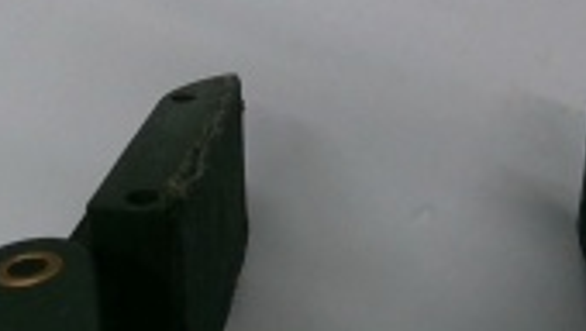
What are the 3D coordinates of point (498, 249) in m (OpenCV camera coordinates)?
(0.030, 0.012, 0.108)

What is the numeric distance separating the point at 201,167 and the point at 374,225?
0.04 meters

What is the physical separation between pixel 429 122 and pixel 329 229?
0.078 feet

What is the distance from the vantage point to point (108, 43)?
12.6 cm

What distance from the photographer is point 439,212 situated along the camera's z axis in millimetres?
111

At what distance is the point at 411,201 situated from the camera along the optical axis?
11.2 centimetres

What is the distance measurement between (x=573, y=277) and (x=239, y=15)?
68mm

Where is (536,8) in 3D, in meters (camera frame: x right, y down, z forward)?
(0.042, -0.027, 0.126)

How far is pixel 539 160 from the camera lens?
4.47 inches

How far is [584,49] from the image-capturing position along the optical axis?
0.401 ft

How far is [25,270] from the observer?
0.225 feet

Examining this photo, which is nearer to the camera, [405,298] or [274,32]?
[405,298]

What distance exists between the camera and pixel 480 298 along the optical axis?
0.344 ft

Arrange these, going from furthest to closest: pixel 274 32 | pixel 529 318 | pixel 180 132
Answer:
pixel 274 32 > pixel 529 318 > pixel 180 132

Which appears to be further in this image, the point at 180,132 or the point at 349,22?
the point at 349,22

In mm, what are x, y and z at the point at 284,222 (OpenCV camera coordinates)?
(-1, 8, 111)

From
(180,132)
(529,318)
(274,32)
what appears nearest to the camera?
(180,132)

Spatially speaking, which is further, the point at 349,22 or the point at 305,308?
the point at 349,22

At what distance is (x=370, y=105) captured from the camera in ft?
0.39

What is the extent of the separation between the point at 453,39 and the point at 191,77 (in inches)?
1.73

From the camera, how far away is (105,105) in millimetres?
121

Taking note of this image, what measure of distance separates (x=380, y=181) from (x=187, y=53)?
0.04 meters
